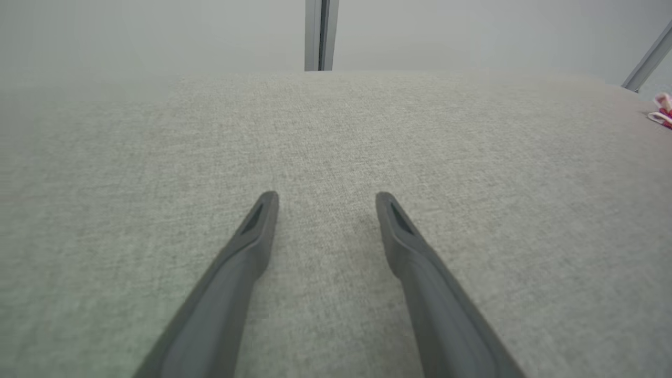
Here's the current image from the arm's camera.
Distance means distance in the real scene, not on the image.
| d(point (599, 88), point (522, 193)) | 300 millimetres |
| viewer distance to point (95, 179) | 112 millimetres |
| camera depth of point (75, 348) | 67 millimetres |
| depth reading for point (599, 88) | 291 millimetres |
